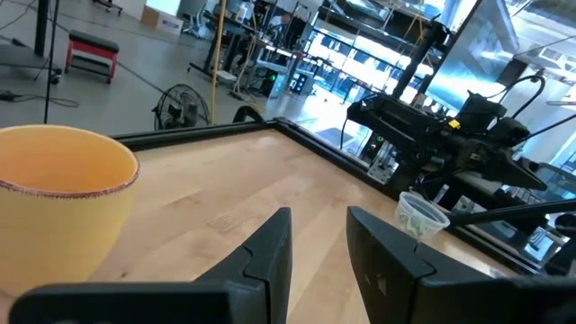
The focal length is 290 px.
- farther one between the spot at pixel (139, 85) and the spot at pixel (393, 134): The spot at pixel (139, 85).
- closest to lens, the spot at pixel (298, 16) or the spot at pixel (32, 87): The spot at pixel (32, 87).
- the spot at pixel (65, 45) depth (from camera): 3.0m.
- the spot at pixel (32, 87)–the spot at pixel (65, 45) distance: 1.1m.
- the spot at pixel (64, 58) behind the spot at pixel (184, 171) (depth): 2.4m.
